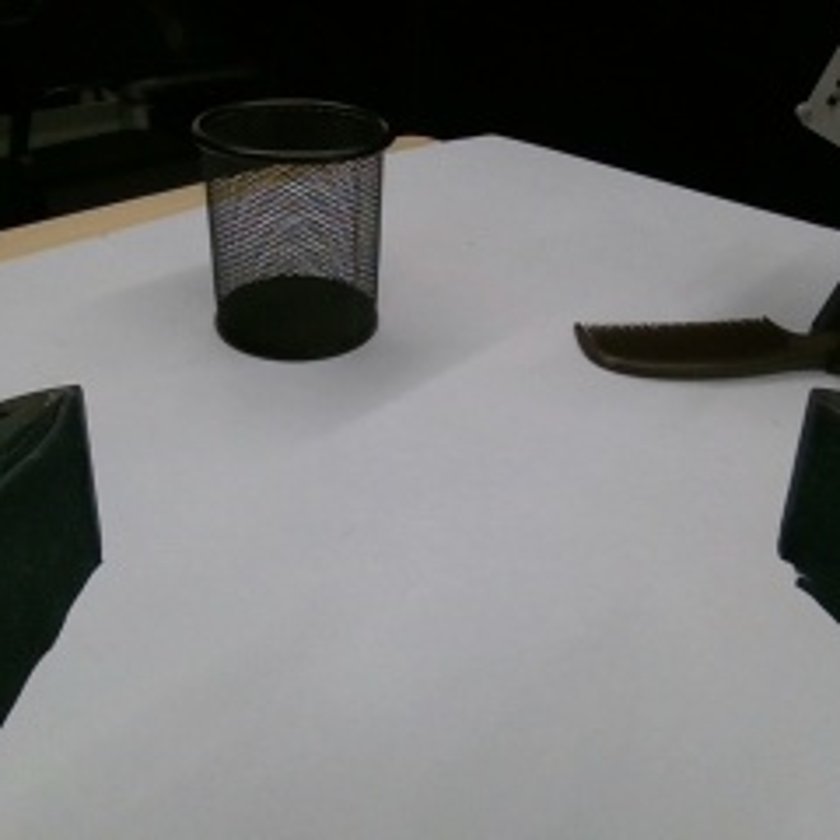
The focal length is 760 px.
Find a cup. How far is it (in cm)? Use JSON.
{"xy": [281, 208], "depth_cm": 31.9}
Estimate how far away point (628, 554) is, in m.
0.268
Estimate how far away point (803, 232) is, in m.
0.535
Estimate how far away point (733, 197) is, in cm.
124.8
